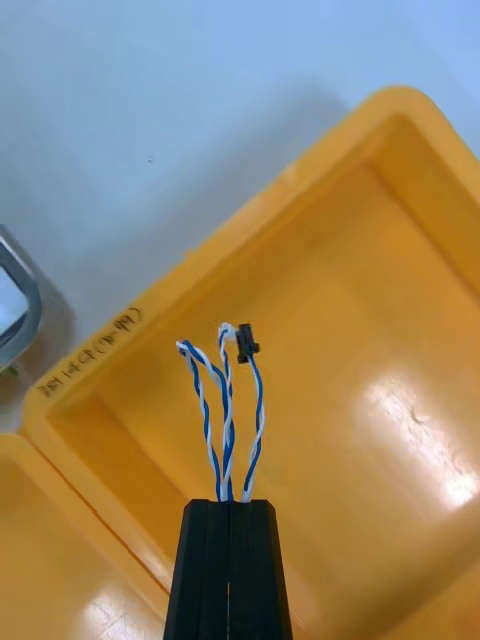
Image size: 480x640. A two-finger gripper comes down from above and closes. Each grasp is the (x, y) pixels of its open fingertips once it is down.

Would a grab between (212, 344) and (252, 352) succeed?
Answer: No

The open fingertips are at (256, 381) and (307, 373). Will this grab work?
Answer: No

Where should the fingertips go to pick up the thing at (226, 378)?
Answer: [[206, 391], [247, 396]]

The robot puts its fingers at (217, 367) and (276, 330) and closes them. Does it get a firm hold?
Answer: Yes

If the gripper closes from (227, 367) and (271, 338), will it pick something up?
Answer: Yes

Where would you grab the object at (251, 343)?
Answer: [[223, 360], [269, 334]]

